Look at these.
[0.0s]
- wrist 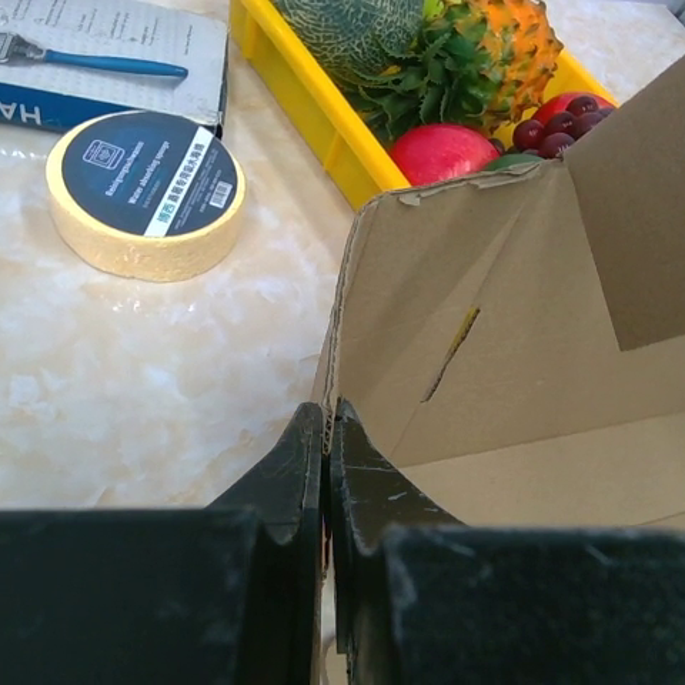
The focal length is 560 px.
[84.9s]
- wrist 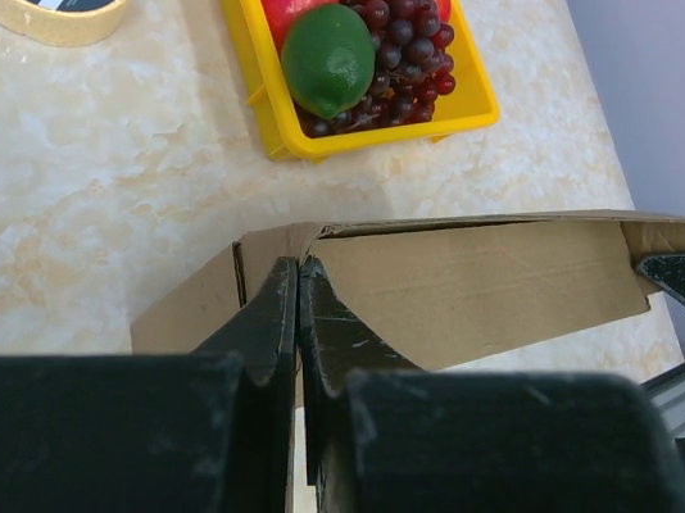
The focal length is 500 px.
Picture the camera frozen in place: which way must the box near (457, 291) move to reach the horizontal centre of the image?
left
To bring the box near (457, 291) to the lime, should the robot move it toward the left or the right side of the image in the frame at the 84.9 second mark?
left
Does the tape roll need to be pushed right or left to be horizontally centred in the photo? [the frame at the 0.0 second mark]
right
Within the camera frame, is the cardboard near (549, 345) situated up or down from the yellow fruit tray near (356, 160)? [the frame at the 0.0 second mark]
down
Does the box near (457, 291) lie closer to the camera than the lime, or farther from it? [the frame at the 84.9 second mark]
closer
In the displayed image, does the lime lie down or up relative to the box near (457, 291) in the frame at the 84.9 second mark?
up
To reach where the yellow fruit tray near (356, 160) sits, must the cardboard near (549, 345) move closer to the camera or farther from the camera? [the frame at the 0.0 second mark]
farther
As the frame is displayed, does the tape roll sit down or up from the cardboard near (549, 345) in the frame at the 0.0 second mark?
up
